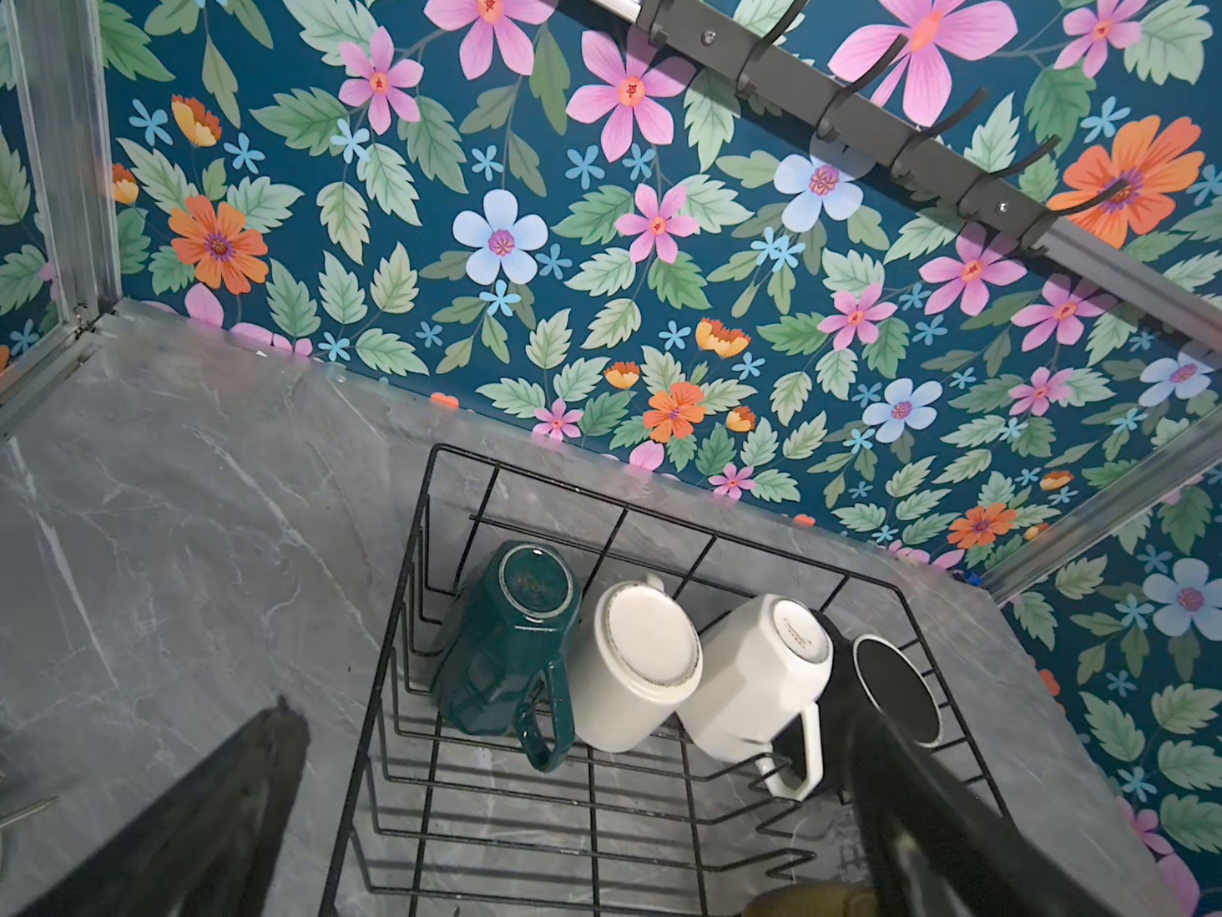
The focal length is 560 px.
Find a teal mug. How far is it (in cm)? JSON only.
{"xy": [514, 615], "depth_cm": 31.7}
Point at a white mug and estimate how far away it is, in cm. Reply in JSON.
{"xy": [770, 651], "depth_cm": 37.8}
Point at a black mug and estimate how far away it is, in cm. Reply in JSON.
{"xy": [876, 678], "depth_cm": 41.9}
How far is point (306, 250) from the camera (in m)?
0.537
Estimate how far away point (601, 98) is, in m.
0.464
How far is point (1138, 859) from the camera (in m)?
0.579
